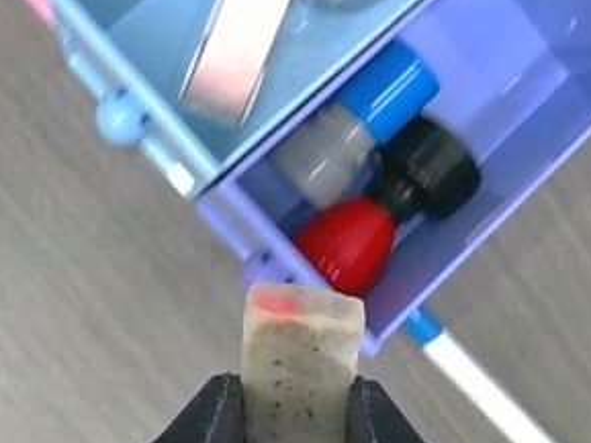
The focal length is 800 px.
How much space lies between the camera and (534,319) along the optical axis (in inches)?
13.85

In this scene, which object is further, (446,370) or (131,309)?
(446,370)

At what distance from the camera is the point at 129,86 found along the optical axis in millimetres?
251

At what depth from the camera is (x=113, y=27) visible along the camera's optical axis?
0.318 metres

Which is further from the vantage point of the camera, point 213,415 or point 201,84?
point 201,84

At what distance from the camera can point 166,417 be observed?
0.315m

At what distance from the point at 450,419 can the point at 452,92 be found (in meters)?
0.141

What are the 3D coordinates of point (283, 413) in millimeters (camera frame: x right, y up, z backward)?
(-2, -34, -140)

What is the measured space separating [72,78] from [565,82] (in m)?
0.209

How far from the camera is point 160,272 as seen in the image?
1.046 feet

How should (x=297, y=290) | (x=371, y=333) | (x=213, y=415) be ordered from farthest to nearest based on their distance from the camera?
(x=371, y=333), (x=297, y=290), (x=213, y=415)

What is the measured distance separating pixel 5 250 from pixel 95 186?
4.2cm

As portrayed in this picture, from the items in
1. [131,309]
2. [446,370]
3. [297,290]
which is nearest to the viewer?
[297,290]

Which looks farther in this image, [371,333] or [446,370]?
[446,370]

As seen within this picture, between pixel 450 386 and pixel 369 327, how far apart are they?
0.291ft

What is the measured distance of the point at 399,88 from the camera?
0.960 ft

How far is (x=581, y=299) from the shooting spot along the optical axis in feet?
1.172

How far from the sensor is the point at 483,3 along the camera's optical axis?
351mm

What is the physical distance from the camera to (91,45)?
249 millimetres

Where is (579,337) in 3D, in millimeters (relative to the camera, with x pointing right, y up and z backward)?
(129, -53, -356)

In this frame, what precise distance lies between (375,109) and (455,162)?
0.037m

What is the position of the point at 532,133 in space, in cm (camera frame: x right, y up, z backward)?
(9.6, 3.5, -32.7)

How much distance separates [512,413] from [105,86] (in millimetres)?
214
